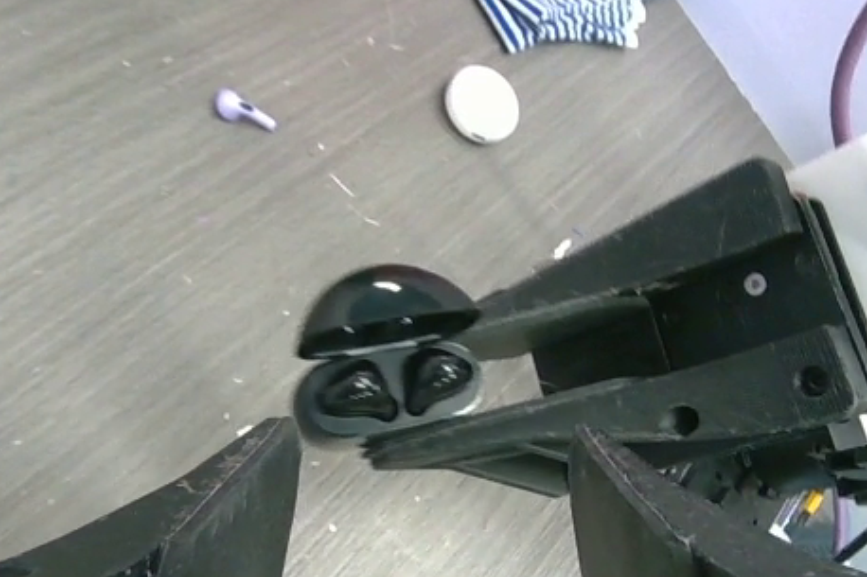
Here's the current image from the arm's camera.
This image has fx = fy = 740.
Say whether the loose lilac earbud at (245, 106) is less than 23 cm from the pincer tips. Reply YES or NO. NO
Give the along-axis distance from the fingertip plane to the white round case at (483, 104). 33.6 cm
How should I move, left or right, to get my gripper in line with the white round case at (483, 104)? right
